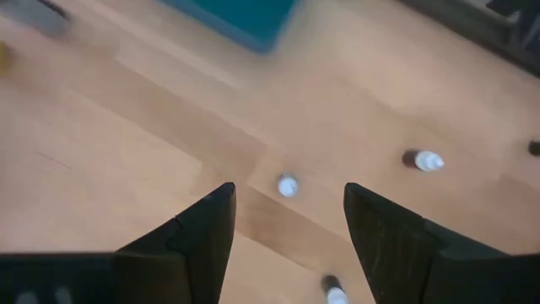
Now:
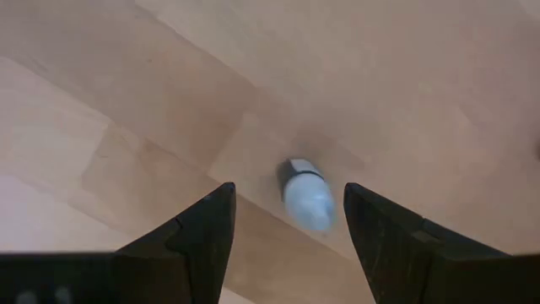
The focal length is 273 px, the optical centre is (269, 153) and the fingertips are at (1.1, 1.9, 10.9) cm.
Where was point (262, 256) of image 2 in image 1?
[275, 224]
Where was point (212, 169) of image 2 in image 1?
[248, 181]
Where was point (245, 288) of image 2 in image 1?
[269, 242]
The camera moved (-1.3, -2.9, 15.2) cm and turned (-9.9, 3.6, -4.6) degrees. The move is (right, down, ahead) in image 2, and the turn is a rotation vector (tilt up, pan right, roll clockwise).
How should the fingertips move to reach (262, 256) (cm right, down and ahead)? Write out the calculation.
Same point in image 1: (275, 224)
Lens distortion: small
With the camera's turn undone = (275, 224) rotated by (9.9, -3.6, 4.6) degrees = (254, 175)
Parallax in y = 175 - 256 = -81 px
Pixels from centre = 175 - 153 = 22 px
Depth = (focal length × move down - pixels from centre × move ahead) / parallax = (273 × (-2.9) - 22 × 15.2) / (-81) = (-791.7 - 334.4) / (-81) = -1126.1 / (-81) = 13.9 cm
Right of the camera = (x - centre x) × depth / focal length = (262 - 269) × 13.9 / 273 = -0.4 cm
Down from the camera = (y - centre y) × depth / focal length = (256 - 153) × 13.9 / 273 = 5.2 cm
From the fingertips = (right, down, depth) - fingertips = (-0.4, 5.2, 13.9) - (1.1, 1.9, 10.9) = (-1.5, 3.3, 3.0) cm
Would the fingertips close on that exact spot? no
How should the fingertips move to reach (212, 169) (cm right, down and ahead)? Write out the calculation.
Same point in image 1: (248, 181)
Lens distortion: small
With the camera's turn undone = (248, 181) rotated by (9.9, -3.6, 4.6) degrees = (230, 131)
Parallax in y = 131 - 169 = -38 px
Pixels from centre = 131 - 153 = -22 px
Depth = (focal length × move down - pixels from centre × move ahead) / parallax = (273 × (-2.9) - (-22) × 15.2) / (-38) = (-791.7 - (-334.4)) / (-38) = -457.3 / (-38) = 12.0 cm
Right of the camera = (x - centre x) × depth / focal length = (212 - 269) × 12.0 / 273 = -2.5 cm
Down from the camera = (y - centre y) × depth / focal length = (169 - 153) × 12.0 / 273 = 0.7 cm
From the fingertips = (right, down, depth) - fingertips = (-2.5, 0.7, 12.0) - (1.1, 1.9, 10.9) = (-3.6, -1.2, 1.1) cm
Would the fingertips close on that exact spot? maybe
